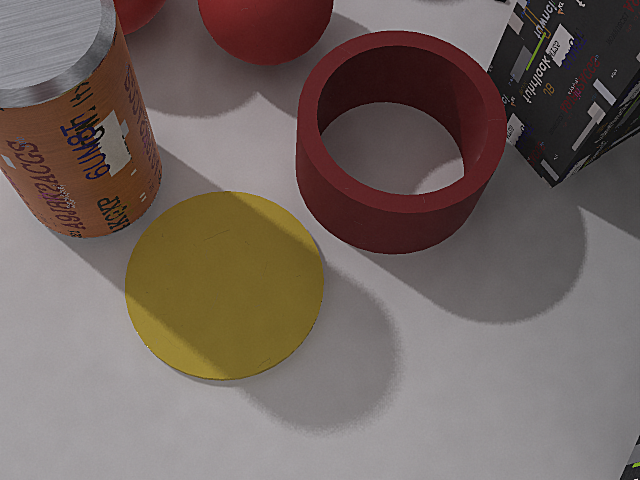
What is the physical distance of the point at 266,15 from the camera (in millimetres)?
354

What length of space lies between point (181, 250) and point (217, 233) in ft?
0.061

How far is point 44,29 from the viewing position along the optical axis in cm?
26.0

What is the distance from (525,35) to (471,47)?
0.079 metres

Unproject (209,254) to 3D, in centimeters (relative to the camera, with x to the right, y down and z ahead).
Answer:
(-5.1, 0.7, 35.9)

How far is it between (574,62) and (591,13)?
0.027 m

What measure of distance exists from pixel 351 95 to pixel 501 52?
2.94 inches

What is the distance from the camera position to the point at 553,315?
1.180 feet

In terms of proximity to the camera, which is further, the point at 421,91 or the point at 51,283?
the point at 421,91

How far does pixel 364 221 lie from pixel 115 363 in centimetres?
12.7

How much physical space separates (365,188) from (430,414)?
0.104 m

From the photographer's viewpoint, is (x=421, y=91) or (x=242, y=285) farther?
(x=421, y=91)

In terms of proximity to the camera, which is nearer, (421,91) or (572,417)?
(572,417)

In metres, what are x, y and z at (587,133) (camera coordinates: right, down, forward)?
(0.116, -0.046, 0.336)

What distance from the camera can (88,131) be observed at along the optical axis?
0.282 m

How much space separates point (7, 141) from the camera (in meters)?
0.276

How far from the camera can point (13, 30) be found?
260 millimetres

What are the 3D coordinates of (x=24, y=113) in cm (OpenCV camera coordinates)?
(-9.9, -4.2, 25.8)

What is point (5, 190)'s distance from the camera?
370 mm

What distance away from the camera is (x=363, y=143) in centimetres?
38.9

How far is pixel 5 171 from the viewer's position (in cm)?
31.0
